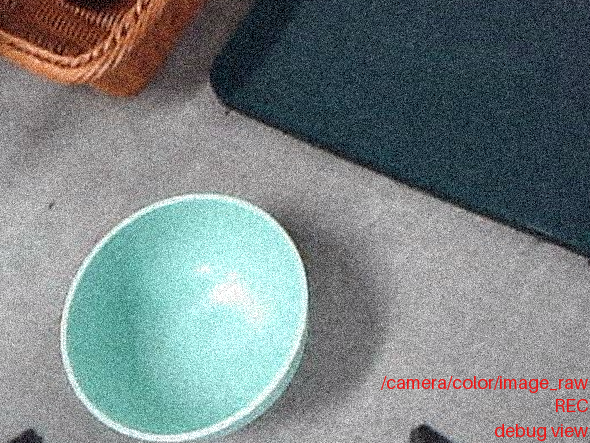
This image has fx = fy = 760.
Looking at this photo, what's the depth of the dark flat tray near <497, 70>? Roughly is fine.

About 421 mm

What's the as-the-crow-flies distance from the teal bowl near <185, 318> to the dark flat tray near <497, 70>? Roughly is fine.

About 211 mm

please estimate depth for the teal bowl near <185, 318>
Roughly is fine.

About 398 mm

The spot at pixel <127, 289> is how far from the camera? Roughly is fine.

About 390 mm

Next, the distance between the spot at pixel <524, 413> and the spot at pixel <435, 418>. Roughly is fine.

About 38 mm

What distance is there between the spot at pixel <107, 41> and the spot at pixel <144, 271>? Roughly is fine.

About 132 mm

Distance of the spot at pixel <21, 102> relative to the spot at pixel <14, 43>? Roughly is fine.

About 75 mm

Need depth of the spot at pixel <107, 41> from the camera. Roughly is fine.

About 423 mm

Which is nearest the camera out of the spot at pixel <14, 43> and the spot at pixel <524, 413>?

The spot at pixel <524, 413>

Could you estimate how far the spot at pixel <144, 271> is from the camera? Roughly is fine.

About 394 mm

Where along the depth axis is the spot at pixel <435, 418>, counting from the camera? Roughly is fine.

About 347 mm

